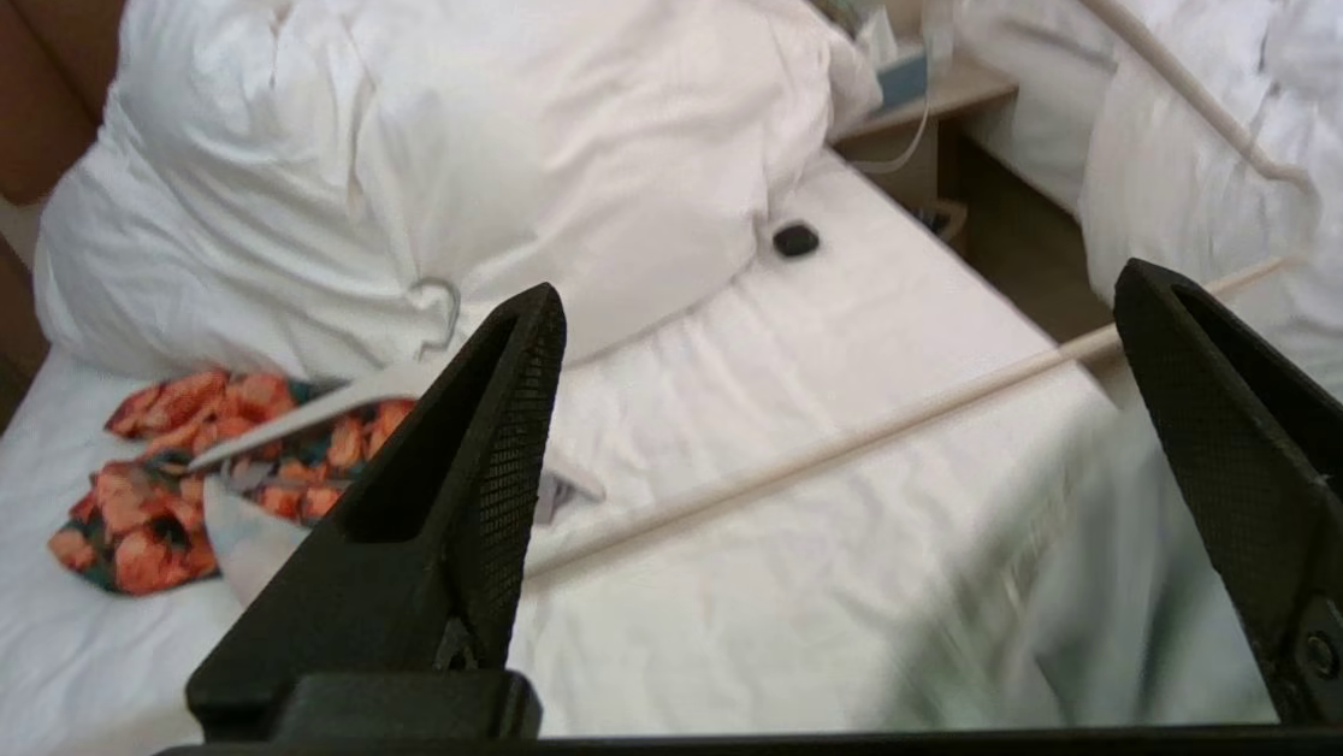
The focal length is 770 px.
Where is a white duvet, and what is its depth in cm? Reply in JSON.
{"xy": [461, 119], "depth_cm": 83.2}
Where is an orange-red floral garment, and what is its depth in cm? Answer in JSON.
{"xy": [129, 541], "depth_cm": 72.1}
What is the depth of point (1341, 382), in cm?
96.2
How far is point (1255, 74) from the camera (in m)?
1.024
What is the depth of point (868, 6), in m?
1.705
